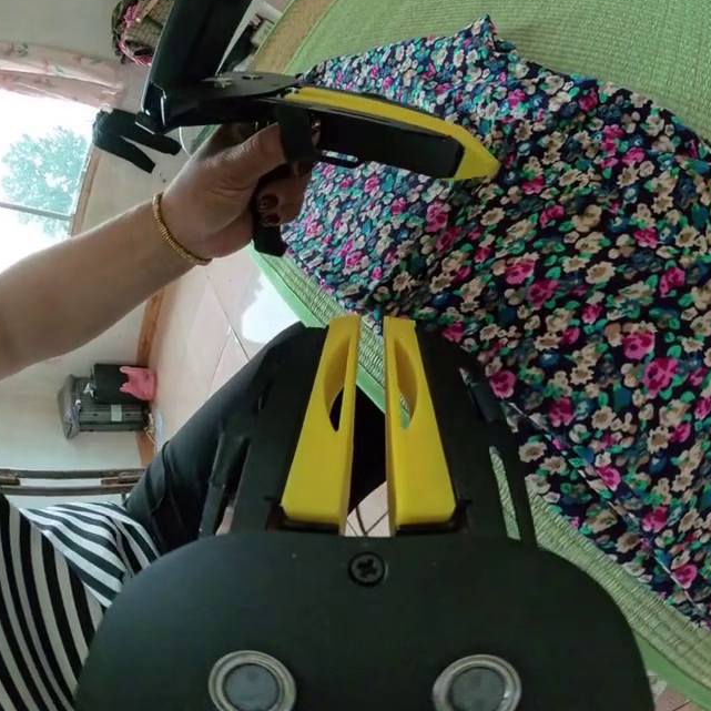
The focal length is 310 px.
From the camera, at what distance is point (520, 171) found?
169 mm

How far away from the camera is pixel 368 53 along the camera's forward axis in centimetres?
24.9

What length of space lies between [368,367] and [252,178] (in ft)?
0.53

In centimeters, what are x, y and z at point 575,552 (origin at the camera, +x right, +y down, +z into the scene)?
(13.0, 12.3, 14.1)

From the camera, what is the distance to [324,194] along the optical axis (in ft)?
1.00

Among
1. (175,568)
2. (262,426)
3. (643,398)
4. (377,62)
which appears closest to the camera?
(175,568)

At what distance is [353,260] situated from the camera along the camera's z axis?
274mm

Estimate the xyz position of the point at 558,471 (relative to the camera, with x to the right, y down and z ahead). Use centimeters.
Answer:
(11.4, 6.8, 15.1)

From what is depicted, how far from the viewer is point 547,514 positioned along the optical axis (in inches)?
6.04

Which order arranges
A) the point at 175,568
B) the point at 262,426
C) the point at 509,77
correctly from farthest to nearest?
the point at 509,77 > the point at 262,426 > the point at 175,568

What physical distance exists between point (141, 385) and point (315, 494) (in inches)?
142.37

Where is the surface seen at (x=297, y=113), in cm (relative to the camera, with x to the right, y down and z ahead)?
(-2.6, -10.4, 11.1)

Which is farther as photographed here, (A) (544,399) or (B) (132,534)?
(B) (132,534)

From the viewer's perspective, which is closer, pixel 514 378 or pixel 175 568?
pixel 175 568

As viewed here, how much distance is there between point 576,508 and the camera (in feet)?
0.46

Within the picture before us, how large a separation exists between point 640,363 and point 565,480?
0.251ft

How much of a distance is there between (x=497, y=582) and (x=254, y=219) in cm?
20.1

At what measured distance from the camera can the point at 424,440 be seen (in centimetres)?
7.5

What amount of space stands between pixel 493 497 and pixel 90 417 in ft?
13.13

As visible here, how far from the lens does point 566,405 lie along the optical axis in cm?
14.5

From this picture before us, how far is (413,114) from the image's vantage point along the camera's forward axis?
0.411 feet

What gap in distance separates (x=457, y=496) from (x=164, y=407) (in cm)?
321.2

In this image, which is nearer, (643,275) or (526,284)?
(643,275)
